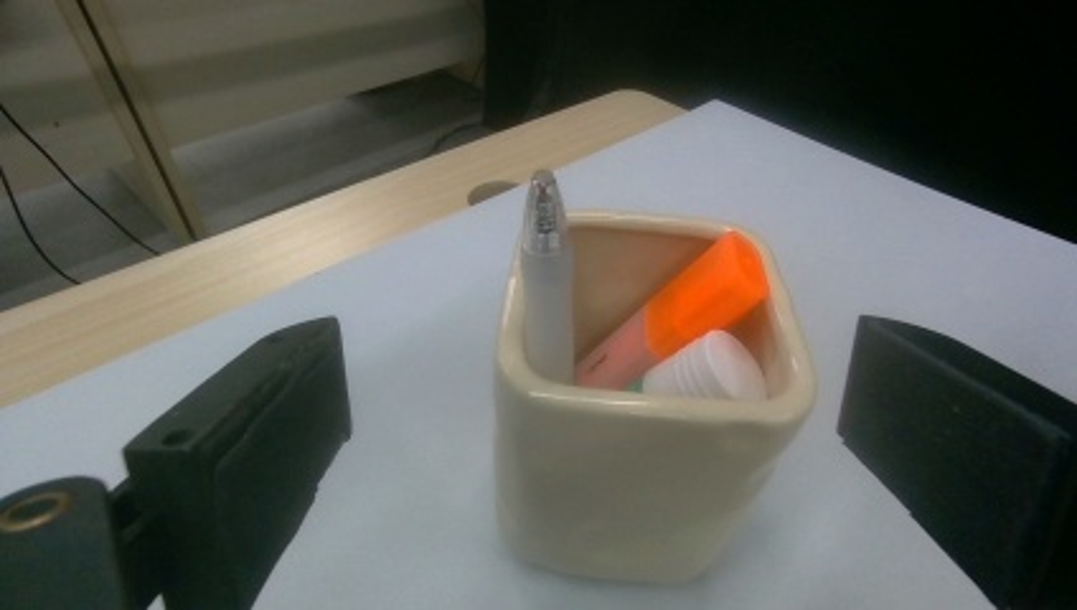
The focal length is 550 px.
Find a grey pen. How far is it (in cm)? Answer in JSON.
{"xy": [544, 240], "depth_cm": 11.0}
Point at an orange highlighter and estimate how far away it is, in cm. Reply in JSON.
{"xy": [715, 291], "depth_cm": 16.0}
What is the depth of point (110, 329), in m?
0.30
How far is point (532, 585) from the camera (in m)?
0.20
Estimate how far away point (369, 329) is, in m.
0.28
